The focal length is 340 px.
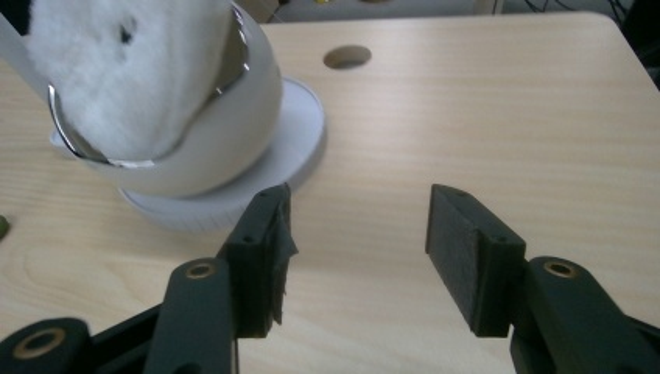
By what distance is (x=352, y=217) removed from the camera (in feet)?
0.699

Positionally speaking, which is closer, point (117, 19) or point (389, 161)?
point (117, 19)

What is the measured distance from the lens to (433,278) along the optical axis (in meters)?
0.180

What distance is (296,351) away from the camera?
16.6cm

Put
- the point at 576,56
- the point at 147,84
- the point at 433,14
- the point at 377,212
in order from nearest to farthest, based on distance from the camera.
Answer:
the point at 147,84
the point at 377,212
the point at 576,56
the point at 433,14

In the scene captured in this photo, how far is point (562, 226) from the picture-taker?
0.189m

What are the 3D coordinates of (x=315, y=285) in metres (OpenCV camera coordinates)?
(-0.007, 0.054, 0.187)

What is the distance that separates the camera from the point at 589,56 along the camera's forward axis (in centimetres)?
28.9

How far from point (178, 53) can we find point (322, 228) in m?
0.123

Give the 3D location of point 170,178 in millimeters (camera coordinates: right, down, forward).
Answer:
(-84, -5, 180)

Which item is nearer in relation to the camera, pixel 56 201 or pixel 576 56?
pixel 56 201

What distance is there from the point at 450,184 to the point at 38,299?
10.59 inches

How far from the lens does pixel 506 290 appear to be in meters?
0.073

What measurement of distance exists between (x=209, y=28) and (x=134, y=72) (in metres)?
0.039

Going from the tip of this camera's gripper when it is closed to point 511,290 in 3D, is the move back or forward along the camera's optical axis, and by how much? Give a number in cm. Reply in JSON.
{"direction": "back", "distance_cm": 4.0}

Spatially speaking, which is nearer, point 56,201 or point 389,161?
point 389,161

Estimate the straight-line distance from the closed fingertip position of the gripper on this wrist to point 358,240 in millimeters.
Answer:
92

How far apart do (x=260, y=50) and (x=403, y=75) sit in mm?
159

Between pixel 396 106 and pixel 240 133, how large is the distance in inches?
5.73

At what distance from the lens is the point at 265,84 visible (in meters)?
0.192

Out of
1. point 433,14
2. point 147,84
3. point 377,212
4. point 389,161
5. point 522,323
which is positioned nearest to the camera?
point 522,323

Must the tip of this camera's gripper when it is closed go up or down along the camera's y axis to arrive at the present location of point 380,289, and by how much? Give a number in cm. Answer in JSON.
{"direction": "down", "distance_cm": 4.6}

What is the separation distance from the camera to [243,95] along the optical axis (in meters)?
0.177

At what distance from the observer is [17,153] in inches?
12.56

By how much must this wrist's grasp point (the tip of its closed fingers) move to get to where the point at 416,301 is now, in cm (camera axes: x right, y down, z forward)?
(3.6, 5.0, 6.1)

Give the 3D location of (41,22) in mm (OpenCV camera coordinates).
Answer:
(-157, -91, 184)

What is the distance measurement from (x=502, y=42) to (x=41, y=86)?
1.308 feet
